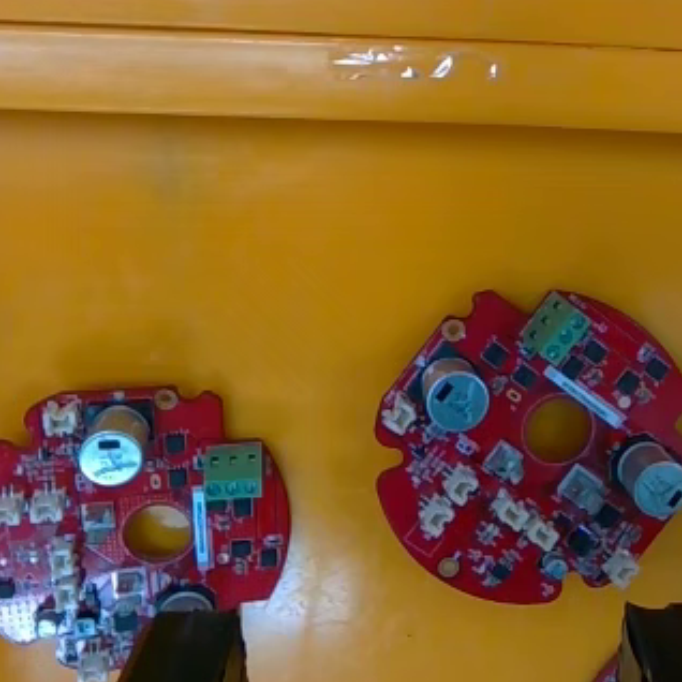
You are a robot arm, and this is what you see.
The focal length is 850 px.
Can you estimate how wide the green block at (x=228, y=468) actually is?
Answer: Probably around 0.6 inches.
